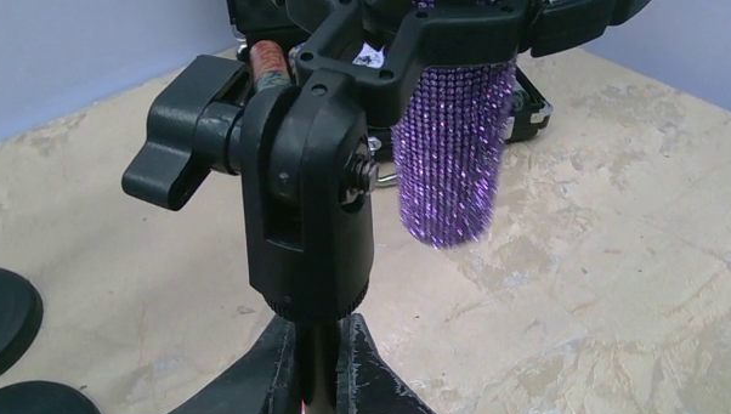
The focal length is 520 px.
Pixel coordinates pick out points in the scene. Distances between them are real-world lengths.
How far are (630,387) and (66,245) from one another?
0.46 meters

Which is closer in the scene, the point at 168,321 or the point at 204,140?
the point at 204,140

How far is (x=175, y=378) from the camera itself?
35.4 cm

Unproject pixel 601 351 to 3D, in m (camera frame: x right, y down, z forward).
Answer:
(0.170, 0.104, 0.374)

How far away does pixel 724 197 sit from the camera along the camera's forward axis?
0.49m

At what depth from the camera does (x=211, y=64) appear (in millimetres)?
92

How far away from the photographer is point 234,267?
0.43 metres

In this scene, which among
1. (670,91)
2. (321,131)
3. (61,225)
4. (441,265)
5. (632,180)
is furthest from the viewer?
(670,91)

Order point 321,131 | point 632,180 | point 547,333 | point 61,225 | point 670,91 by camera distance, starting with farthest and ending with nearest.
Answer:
point 670,91 → point 632,180 → point 61,225 → point 547,333 → point 321,131

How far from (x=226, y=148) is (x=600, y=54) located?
0.72 metres

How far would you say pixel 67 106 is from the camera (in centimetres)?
59.4

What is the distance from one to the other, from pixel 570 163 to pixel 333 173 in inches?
19.39

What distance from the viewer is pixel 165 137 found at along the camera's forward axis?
0.09 m

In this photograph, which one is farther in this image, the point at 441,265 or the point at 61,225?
the point at 61,225

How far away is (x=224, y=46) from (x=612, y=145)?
0.49 metres

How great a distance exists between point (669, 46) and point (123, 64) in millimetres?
647

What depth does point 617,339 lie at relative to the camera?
0.38 metres

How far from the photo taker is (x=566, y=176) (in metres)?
0.51

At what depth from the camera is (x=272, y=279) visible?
9.0 cm

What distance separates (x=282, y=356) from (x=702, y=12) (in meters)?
0.67

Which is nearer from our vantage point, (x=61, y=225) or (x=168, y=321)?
(x=168, y=321)

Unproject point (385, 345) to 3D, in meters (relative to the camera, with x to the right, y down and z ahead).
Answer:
(0.014, 0.101, 0.375)

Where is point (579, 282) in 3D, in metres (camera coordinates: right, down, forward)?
(0.171, 0.061, 0.419)
